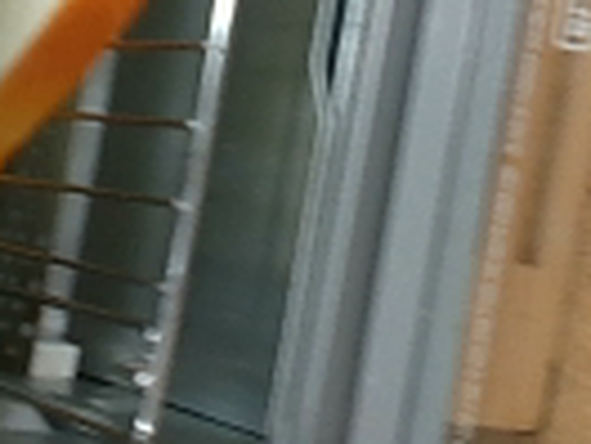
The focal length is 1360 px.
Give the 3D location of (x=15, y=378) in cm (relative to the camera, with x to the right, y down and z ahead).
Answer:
(-7.7, 4.3, 37.5)

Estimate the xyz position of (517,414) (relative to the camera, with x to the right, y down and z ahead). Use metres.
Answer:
(0.059, 0.051, 0.379)

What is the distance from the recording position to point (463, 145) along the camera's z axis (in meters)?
0.332

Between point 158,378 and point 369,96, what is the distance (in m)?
0.087

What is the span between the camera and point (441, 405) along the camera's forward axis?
32.9 cm

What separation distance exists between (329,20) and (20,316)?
13.5 centimetres

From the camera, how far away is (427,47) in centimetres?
33.8

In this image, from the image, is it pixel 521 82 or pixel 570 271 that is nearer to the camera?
pixel 521 82

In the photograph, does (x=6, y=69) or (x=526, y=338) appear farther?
(x=526, y=338)

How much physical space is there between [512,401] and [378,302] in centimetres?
6.1

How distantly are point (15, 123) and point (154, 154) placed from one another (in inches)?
2.88

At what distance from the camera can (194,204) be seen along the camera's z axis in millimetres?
302

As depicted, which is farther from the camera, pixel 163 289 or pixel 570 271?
pixel 570 271

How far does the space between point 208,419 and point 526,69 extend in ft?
0.419

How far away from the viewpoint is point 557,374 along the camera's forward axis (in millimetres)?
384

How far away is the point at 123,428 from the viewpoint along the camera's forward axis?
12.55 inches

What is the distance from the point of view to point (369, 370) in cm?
33.7

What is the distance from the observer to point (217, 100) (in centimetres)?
30.2

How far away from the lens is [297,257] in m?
0.341

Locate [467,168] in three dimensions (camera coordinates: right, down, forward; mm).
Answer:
(41, -13, 331)

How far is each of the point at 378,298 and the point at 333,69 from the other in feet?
0.188
